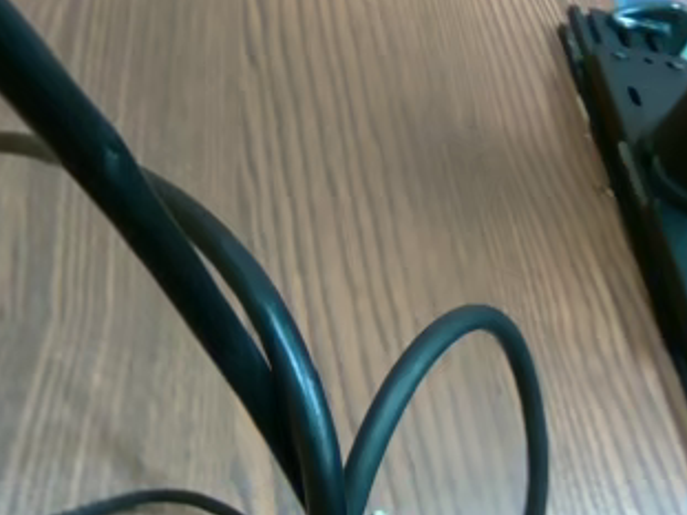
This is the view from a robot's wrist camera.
Seen from the camera, the point at (586, 427) lies at a depth of thirty centimetres.
For the point at (389, 49) versus the point at (107, 270), the deeper object is the point at (389, 49).
Along the camera's viewing axis, the point at (522, 177) is thirty-nine centimetres out.
Out of the point at (168, 410) and the point at (480, 292), the one further from the camera is the point at (480, 292).
The real-world distance between the point at (522, 177) and the point at (107, 270) is approximately twenty-two centimetres.
